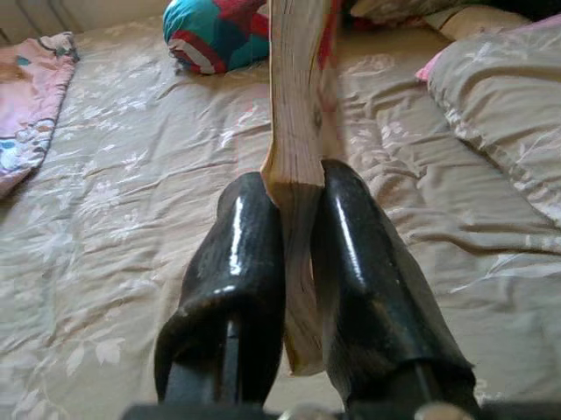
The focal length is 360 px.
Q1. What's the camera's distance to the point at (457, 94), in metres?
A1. 0.590 m

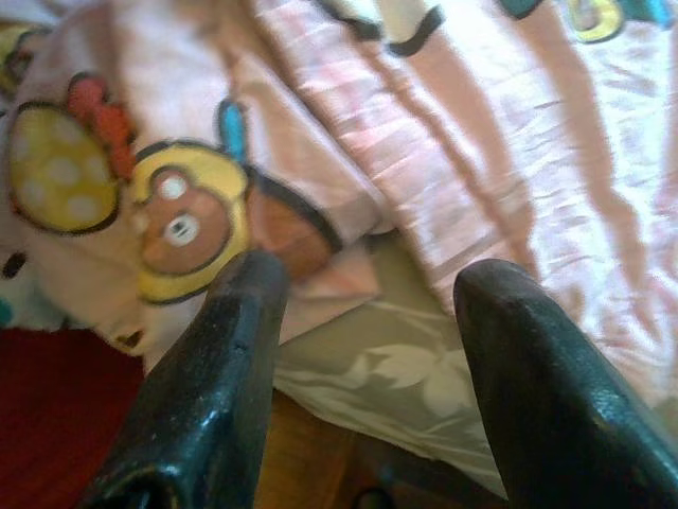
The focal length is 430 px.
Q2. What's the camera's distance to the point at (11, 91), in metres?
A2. 0.239 m

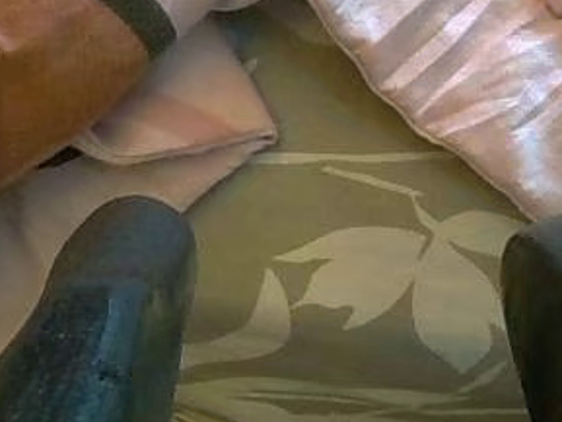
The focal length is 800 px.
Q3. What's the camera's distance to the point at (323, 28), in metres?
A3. 0.241 m

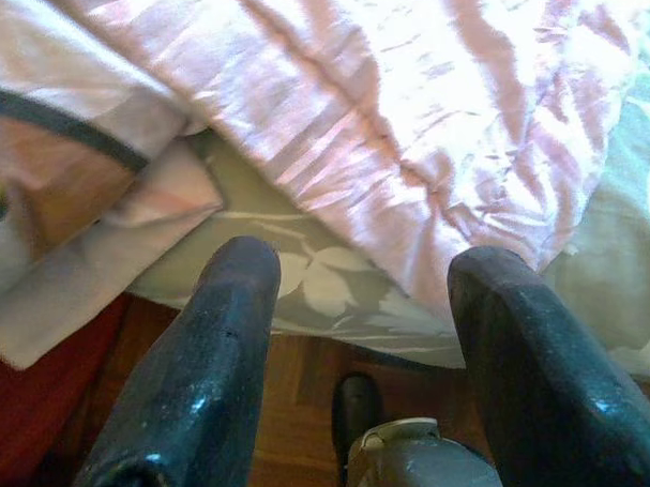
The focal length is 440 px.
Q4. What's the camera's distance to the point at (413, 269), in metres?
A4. 0.230 m

